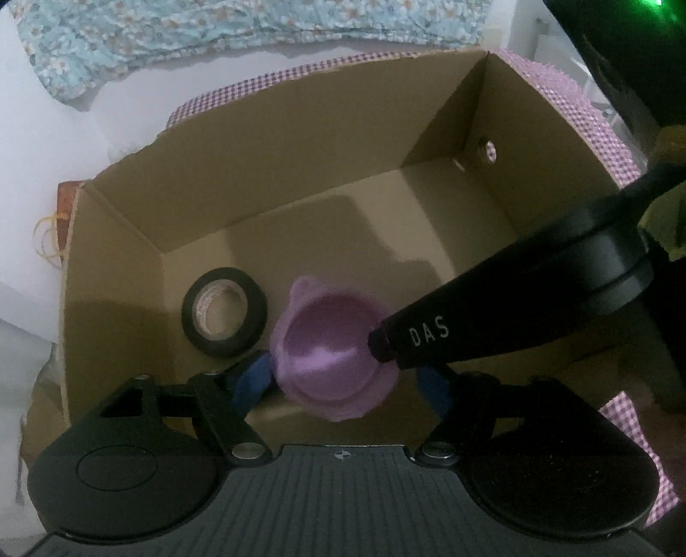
The camera sees the cardboard box located at (299, 145) at a depth of 214 millimeters.
The camera sees the black tape roll located at (224, 310) at a depth of 227 millimeters.
The camera sees pixel (327, 81) at a depth of 176 millimeters.
